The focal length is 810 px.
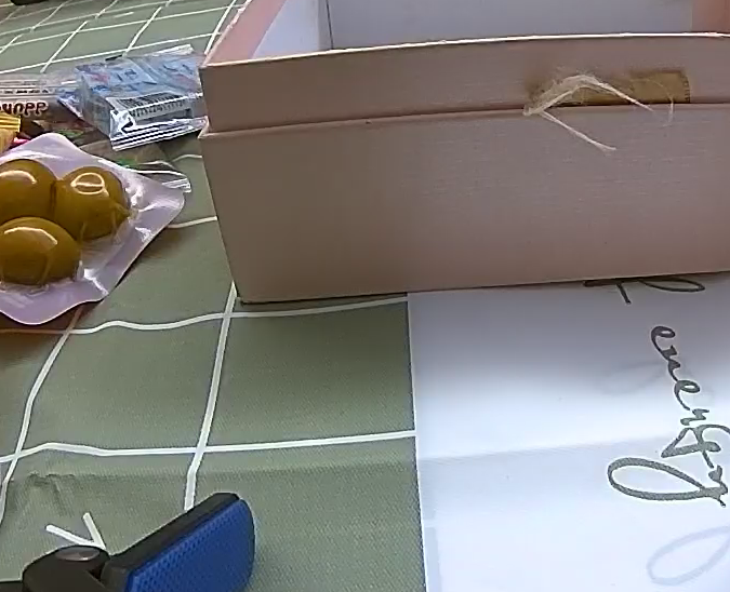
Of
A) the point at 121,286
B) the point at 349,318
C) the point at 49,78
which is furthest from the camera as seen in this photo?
the point at 49,78

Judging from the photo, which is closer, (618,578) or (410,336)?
(618,578)

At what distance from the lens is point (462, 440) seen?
0.173m

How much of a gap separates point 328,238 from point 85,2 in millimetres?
428

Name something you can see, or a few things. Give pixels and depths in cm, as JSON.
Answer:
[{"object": "box", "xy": [573, 190], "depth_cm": 19.4}]

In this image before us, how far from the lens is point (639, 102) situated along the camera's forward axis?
0.178 metres

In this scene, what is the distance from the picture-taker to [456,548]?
150 mm

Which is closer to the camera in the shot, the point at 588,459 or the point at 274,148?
the point at 588,459

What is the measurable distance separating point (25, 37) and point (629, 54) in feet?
1.403

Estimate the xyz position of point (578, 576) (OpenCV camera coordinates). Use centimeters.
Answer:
(3.9, 5.3, 14.1)

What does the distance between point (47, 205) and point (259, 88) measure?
99 mm

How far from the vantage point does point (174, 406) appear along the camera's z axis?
191mm

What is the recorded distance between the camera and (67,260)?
23.0 centimetres

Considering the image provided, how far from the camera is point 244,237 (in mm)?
209

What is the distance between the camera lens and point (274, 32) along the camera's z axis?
0.851 feet

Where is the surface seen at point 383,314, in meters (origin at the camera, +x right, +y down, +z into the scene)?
(0.005, 0.005, 0.211)

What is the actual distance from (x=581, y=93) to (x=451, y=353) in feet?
0.228

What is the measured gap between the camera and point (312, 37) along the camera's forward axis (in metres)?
0.325
